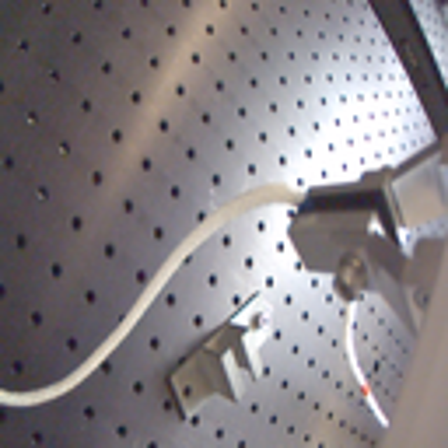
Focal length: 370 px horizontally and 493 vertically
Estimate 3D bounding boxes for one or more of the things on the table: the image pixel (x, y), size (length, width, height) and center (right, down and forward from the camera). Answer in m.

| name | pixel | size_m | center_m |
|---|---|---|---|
| metal bracket | [218, 365] | [0.093, 0.034, 0.029] | [0.009, 0.071, 0.253] |

